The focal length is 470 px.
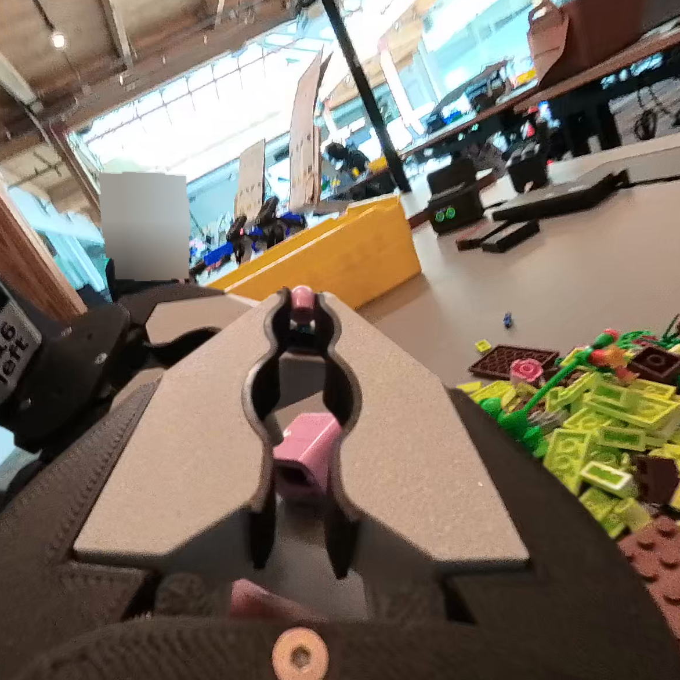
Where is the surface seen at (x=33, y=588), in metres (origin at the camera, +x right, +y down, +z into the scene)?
(-0.039, 0.032, 0.057)

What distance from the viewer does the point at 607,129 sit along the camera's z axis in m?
2.355

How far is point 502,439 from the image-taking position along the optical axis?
0.085 m

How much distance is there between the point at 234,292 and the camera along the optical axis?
540 mm

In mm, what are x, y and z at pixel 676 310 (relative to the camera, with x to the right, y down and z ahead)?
(195, -17, 291)

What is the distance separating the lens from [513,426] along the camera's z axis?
0.206 metres

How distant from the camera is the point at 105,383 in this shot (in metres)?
0.194

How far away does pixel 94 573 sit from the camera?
2.34 inches

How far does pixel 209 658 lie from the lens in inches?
1.93

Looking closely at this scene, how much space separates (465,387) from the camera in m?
0.302

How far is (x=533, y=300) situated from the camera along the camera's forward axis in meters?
0.390
